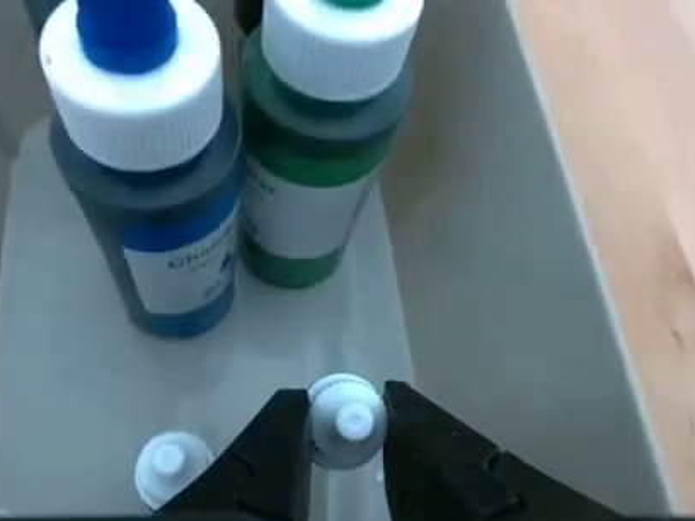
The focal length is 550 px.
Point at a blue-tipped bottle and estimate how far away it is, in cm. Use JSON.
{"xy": [145, 126], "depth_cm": 8.1}
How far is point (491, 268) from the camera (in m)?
0.128
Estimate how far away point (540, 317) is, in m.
0.110
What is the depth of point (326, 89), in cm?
9.4
